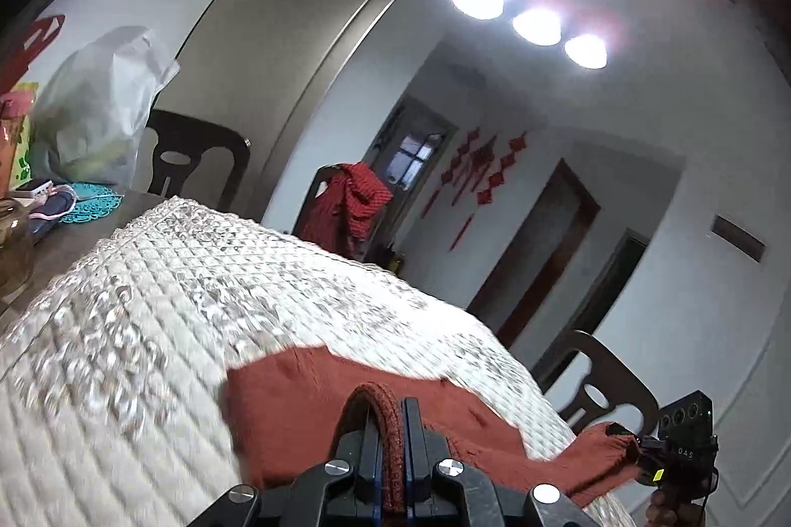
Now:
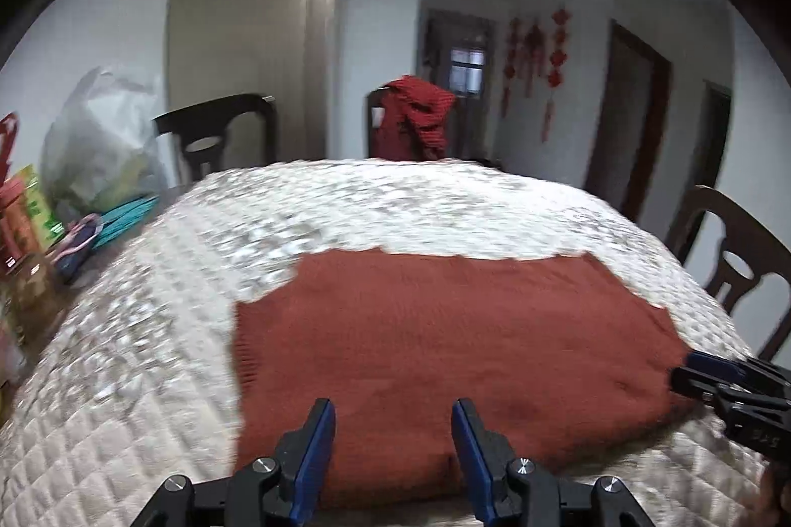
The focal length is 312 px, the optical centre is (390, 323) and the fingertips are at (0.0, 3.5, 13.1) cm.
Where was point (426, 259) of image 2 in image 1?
[355, 365]
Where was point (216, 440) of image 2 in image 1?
[219, 472]
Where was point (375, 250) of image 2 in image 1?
[321, 349]
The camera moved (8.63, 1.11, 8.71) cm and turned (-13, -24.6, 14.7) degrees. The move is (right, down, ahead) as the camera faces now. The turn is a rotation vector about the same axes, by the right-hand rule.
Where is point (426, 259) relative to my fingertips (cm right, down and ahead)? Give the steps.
Same point in image 1: (355, 365)
Lens distortion: small
Corrected for the turn = (355, 365) rotated by (13, 24.6, -14.7) degrees = (495, 284)
Shift in x = 495 - 426 = 69 px
Pixels from centre = 495 - 390 = 105 px
Depth = (focal length * move right - pixels from centre * move ahead) / shift = (312 * 8.63 - 105 * 8.71) / 69 = (2692.56 - 914.55) / 69 = 1778.01 / 69 = 25.8 cm
Right of the camera = (x - centre x) * depth / focal length = (426 - 390) * 25.8 / 312 = 3.0 cm
Down from the camera = (y - centre y) * depth / focal length = (259 - 323) * 25.8 / 312 = -5.3 cm
From the fingertips = (right, down, depth) - fingertips = (3.0, -5.3, 25.8) - (0.0, 3.5, 13.1) = (3.0, -8.8, 12.7) cm
Between the fingers? no
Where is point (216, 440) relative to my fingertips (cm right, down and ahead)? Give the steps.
Same point in image 1: (219, 472)
Lens distortion: noticeable, but triangulation still works here
Corrected for the turn = (219, 472) rotated by (13, 24.6, -14.7) degrees = (400, 398)
Shift in x = 400 - 216 = 184 px
Pixels from centre = 400 - 390 = 10 px
Depth = (focal length * move right - pixels from centre * move ahead) / shift = (312 * 8.63 - 10 * 8.71) / 184 = (2692.56 - 87.1) / 184 = 2605.46 / 184 = 14.2 cm
Right of the camera ≈ -9.5 cm
Down from the camera ≈ 6.3 cm
From the fingertips = (right, down, depth) - fingertips = (-9.5, 6.3, 14.2) - (0.0, 3.5, 13.1) = (-9.5, 2.8, 1.1) cm
Between the fingers? no
